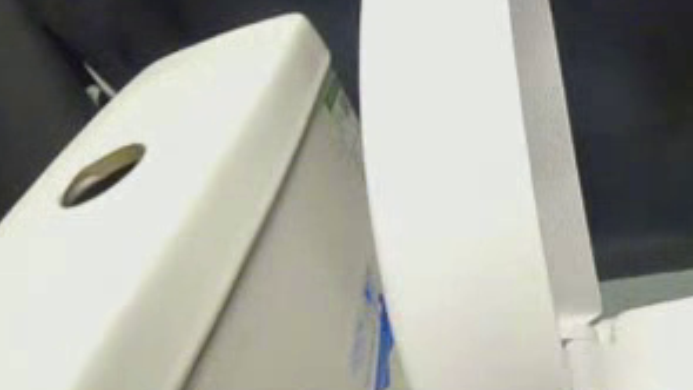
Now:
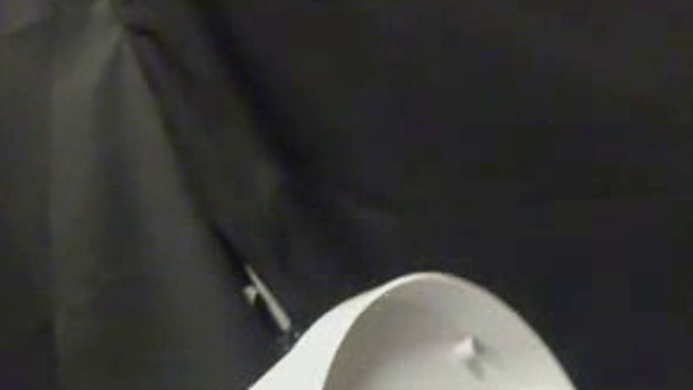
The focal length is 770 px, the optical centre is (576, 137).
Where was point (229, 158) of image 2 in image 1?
out of view
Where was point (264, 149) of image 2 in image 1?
out of view
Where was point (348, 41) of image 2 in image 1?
out of view
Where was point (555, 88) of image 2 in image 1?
out of view
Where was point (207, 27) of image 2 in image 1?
out of view
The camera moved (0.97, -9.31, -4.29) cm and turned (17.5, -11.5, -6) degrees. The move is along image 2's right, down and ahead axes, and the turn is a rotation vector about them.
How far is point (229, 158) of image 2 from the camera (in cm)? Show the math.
In image 1: out of view, so can't triangulate
Estimated depth ≈ 106.6 cm
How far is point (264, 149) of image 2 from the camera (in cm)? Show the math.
In image 1: out of view, so can't triangulate
Estimated depth ≈ 110.2 cm
